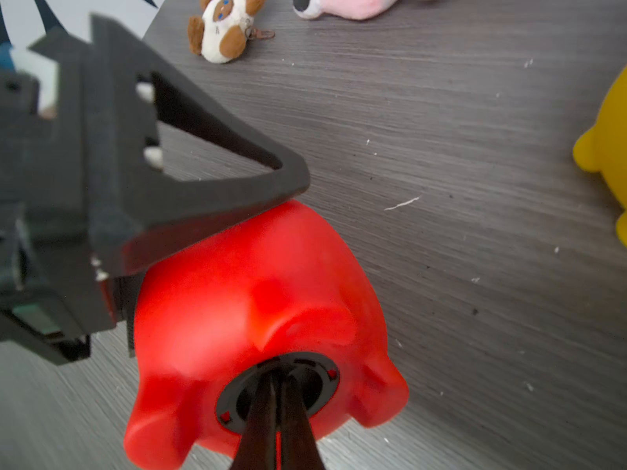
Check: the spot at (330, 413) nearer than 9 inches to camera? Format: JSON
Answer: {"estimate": true}
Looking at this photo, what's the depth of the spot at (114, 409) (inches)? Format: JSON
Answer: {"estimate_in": 8.0}
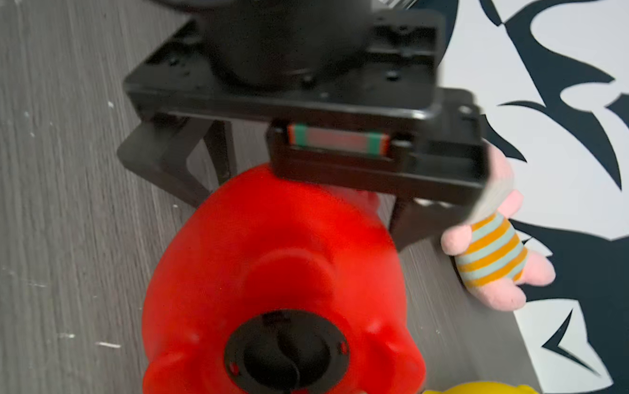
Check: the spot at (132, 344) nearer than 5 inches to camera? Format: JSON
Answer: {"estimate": false}
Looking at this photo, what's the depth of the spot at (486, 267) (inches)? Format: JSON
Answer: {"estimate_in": 13.7}
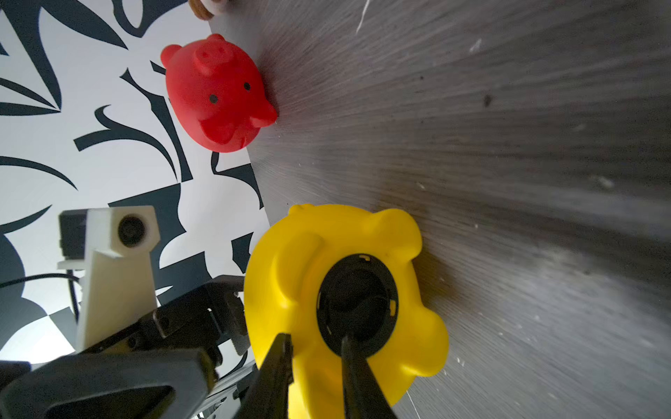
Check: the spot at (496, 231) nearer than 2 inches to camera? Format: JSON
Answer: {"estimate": false}
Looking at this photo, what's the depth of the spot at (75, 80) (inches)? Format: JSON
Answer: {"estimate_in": 16.4}
